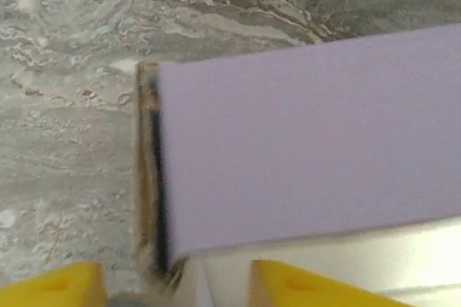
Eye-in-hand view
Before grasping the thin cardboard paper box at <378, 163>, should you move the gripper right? yep
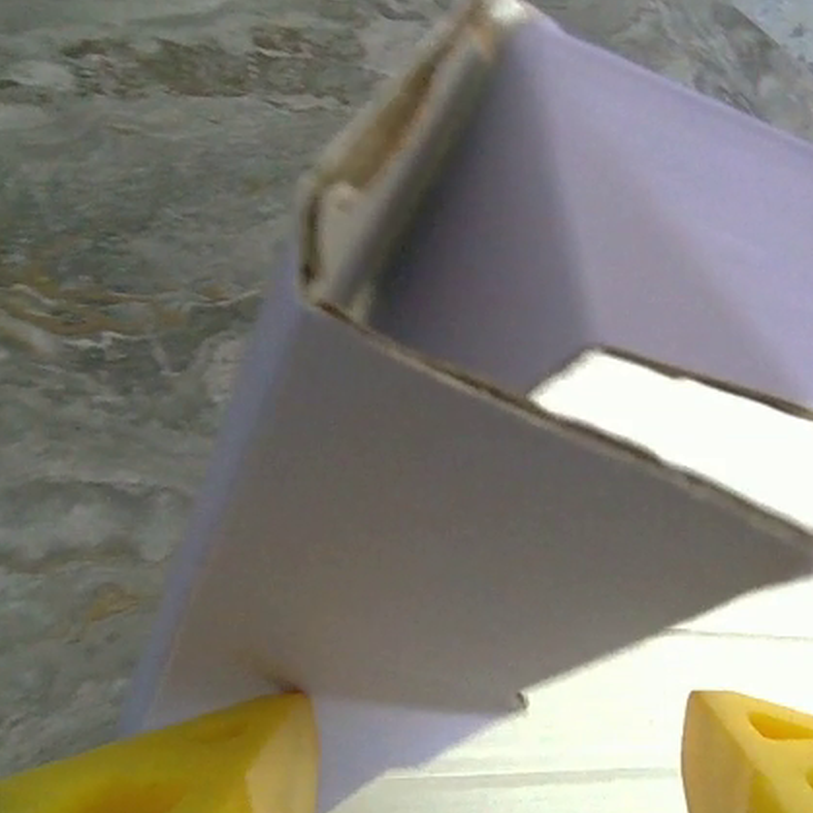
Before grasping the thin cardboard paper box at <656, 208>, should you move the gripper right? yep
